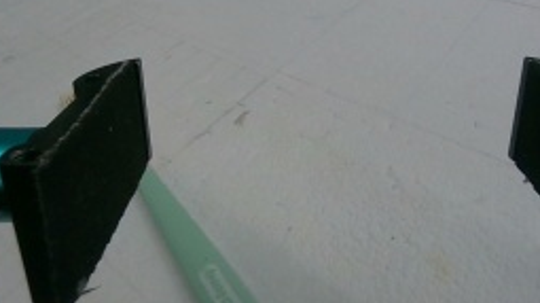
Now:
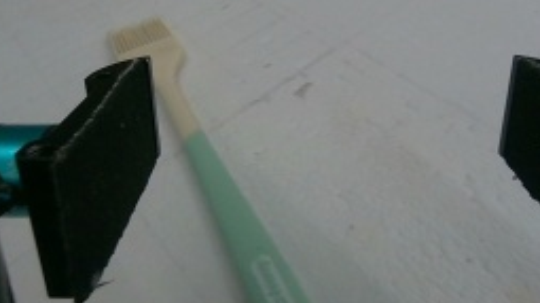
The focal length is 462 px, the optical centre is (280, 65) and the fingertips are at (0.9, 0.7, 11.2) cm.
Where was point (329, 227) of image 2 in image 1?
[270, 232]
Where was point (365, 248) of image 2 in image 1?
[303, 244]
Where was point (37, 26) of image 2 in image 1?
out of view
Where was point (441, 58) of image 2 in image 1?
[362, 70]
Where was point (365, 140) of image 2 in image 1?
[299, 152]
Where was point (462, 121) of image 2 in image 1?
[383, 121]
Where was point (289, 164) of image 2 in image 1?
[232, 184]
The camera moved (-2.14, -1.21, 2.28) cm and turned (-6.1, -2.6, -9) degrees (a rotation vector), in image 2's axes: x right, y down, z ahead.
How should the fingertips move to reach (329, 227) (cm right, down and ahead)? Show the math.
In image 1: (270, 232)
Lens distortion: small
With the camera's turn undone = (270, 232) rotated by (6.1, 2.6, 9) degrees = (270, 176)
Parallax in x = 270 - 329 = -59 px
Pixels from centre = 270 - 280 = -10 px
Depth = (focal length × move right - pixels from centre × move ahead) / parallax = (462 × (-2.14) - (-10) × 2.28) / (-59) = (-988.68 - (-22.8)) / (-59) = -965.88 / (-59) = 16.4 cm
Right of the camera = (x - centre x) × depth / focal length = (329 - 280) × 16.4 / 462 = 1.7 cm
Down from the camera = (y - centre y) × depth / focal length = (227 - 65) × 16.4 / 462 = 5.8 cm
Offset = (right, down, depth) - fingertips = (1.7, 5.8, 16.4) - (0.9, 0.7, 11.2) = (0.8, 5.1, 5.2) cm
Between the fingers? no
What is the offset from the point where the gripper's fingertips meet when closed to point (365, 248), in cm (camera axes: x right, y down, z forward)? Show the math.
In image 1: (303, 244)
Lens distortion: small
With the camera's turn undone = (303, 244) rotated by (6.1, 2.6, 9) degrees = (299, 193)
Parallax in x = 299 - 365 = -66 px
Pixels from centre = 299 - 280 = 19 px
Depth = (focal length × move right - pixels from centre × move ahead) / parallax = (462 × (-2.14) - 19 × 2.28) / (-66) = (-988.68 - 43.32) / (-66) = -1032 / (-66) = 15.6 cm
Right of the camera = (x - centre x) × depth / focal length = (365 - 280) × 15.6 / 462 = 2.9 cm
Down from the camera = (y - centre y) × depth / focal length = (248 - 65) × 15.6 / 462 = 6.2 cm
Offset = (right, down, depth) - fingertips = (2.9, 6.2, 15.6) - (0.9, 0.7, 11.2) = (2.0, 5.5, 4.4) cm
Between the fingers? no
